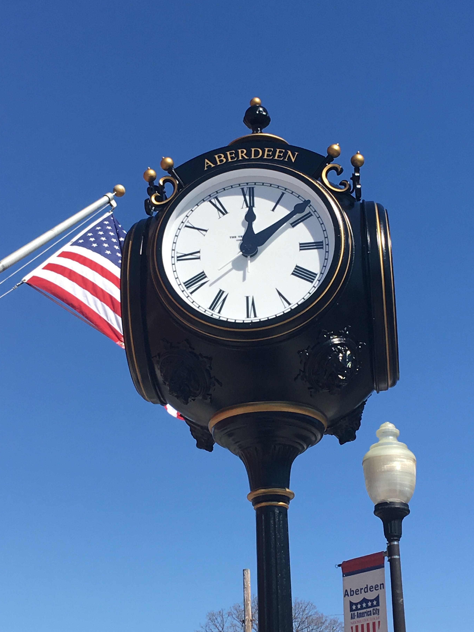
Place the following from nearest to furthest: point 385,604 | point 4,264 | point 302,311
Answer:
point 302,311 → point 385,604 → point 4,264

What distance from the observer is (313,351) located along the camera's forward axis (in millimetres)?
3425

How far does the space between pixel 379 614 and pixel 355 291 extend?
4002 millimetres

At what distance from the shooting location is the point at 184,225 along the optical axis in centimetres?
378

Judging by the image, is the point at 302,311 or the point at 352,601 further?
the point at 352,601

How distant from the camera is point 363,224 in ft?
11.9

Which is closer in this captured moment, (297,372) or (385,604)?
(297,372)

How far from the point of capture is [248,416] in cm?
358

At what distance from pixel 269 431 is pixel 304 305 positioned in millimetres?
592

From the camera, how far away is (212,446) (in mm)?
4030

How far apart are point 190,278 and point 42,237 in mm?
8370

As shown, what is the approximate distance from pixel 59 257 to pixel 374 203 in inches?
342

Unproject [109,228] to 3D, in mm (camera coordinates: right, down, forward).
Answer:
(-1967, -1359, 12837)

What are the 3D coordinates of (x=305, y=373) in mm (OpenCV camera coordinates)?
(286, 242, 3463)

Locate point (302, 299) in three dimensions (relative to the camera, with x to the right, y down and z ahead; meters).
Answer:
(0.27, -0.07, 3.47)

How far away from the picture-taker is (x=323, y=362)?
3.41 meters

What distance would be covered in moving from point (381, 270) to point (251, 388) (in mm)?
741

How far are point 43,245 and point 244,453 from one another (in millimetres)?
8510

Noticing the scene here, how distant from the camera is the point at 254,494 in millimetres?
3629

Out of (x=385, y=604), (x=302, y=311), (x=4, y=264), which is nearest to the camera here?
(x=302, y=311)

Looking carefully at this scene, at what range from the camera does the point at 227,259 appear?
3.67m

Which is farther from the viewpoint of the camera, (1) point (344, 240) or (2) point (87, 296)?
(2) point (87, 296)

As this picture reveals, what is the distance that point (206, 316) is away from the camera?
3474 millimetres
